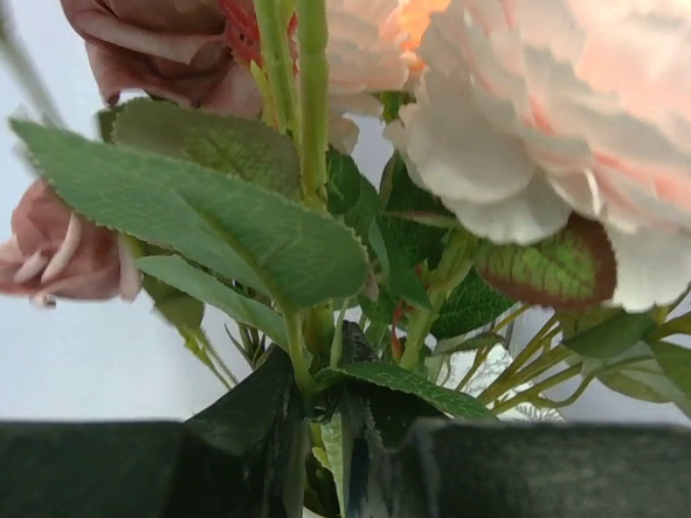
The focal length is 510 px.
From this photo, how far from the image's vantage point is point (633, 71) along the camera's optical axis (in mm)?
82

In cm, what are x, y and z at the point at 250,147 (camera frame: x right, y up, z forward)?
(-1.5, 1.7, 7.9)

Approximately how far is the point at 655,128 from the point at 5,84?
13.85 inches

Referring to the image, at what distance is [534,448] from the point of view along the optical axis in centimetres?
3.3

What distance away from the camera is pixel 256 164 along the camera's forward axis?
78 mm

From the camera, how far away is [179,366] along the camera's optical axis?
481 mm

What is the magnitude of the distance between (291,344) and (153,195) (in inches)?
1.73

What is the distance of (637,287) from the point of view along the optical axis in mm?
102

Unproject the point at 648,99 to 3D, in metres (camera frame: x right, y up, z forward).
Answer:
(0.048, 0.025, 0.082)

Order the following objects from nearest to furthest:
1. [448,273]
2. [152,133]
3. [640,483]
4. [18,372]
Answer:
[640,483] → [152,133] → [448,273] → [18,372]

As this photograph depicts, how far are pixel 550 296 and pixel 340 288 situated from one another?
5.1 cm

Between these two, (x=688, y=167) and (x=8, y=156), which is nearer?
(x=688, y=167)

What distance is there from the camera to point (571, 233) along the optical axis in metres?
0.104

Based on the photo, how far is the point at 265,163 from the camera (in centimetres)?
7.9

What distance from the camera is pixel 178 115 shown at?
0.250 feet

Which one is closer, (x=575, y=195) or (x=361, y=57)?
(x=575, y=195)

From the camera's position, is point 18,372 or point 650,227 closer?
point 650,227

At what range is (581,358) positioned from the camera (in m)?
0.170

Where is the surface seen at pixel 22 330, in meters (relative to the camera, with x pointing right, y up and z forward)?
(-0.263, -0.058, 0.398)

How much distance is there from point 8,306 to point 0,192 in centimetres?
10.0

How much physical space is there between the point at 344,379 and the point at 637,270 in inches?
2.45

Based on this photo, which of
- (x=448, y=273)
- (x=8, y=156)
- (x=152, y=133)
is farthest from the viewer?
(x=8, y=156)

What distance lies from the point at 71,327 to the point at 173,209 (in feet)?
1.324
